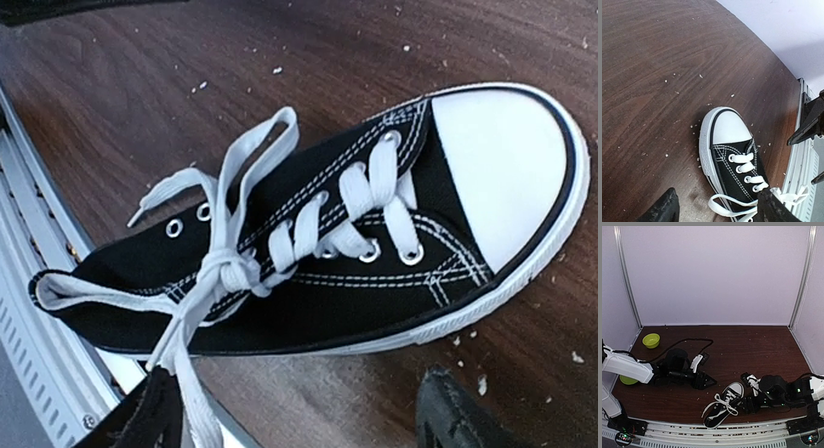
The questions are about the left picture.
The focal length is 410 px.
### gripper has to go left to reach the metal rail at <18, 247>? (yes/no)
Yes.

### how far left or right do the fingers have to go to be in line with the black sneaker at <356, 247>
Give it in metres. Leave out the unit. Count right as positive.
+0.022

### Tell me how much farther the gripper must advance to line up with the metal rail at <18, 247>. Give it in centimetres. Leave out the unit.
16.8

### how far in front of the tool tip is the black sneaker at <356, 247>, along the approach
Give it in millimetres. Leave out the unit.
57

